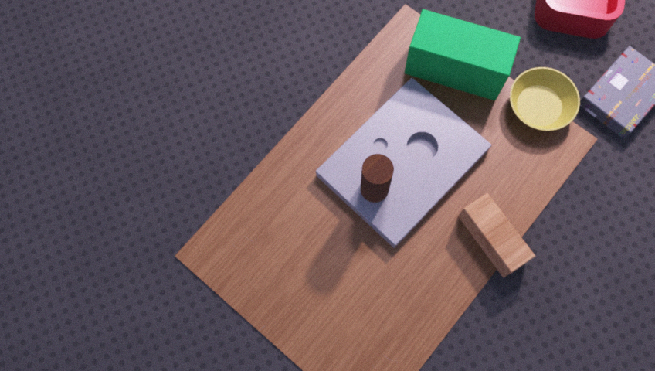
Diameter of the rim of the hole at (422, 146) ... 0.03 m
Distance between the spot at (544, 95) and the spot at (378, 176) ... 0.21 m
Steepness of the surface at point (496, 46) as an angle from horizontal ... 0°
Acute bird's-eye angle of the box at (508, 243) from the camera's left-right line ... 57°
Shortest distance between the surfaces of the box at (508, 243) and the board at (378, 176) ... 0.02 m
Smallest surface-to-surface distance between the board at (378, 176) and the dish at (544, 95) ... 0.04 m
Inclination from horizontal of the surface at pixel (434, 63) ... 90°
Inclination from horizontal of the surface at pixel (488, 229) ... 0°
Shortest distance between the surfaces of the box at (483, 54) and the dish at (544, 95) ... 0.01 m
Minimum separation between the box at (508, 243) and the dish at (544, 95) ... 0.08 m
